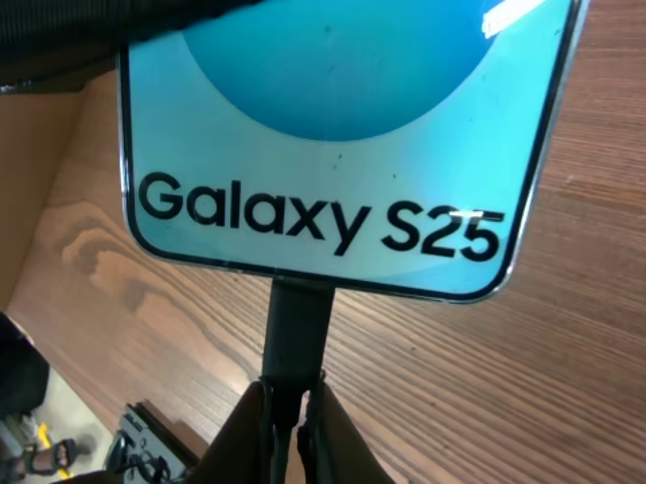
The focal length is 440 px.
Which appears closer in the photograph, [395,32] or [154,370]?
[395,32]

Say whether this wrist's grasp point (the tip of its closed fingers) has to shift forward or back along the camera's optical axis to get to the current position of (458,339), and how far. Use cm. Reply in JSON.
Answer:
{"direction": "forward", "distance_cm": 24.5}

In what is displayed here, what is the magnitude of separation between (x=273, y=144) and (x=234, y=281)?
0.403m

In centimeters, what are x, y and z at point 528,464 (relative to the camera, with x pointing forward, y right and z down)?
(30.1, 13.7, 14.9)

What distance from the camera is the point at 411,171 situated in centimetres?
7.1

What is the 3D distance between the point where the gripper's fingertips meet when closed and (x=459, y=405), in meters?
0.272

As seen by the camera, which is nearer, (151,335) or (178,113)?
(178,113)

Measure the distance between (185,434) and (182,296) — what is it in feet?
0.491

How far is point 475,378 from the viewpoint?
1.075ft

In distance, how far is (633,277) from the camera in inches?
11.63

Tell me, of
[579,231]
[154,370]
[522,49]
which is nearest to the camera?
[522,49]

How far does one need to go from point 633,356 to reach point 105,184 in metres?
0.636

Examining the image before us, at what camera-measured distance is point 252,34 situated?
2.66 inches

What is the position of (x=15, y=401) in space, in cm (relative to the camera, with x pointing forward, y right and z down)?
(183.3, -137.1, 71.2)

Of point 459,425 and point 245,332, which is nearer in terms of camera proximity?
point 459,425

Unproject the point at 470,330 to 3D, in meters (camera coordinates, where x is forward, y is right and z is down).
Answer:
(0.337, 0.110, 0.066)

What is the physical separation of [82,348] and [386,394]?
1.435 feet

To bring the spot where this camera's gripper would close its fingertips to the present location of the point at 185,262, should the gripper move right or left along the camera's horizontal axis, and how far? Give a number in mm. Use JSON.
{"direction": "left", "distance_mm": 18}

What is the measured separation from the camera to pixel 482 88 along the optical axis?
0.223 feet

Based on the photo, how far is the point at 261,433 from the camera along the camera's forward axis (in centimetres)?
6.9

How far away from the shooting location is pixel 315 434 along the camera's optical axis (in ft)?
0.238

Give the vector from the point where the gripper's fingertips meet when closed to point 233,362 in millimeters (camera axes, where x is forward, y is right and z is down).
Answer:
(346, -85, 88)

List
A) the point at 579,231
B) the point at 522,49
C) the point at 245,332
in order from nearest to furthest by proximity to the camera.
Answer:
the point at 522,49, the point at 579,231, the point at 245,332

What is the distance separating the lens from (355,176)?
73mm

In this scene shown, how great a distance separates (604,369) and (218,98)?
12.38 inches

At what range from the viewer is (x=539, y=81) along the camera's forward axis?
6.7 cm

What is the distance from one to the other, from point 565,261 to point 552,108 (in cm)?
28.3
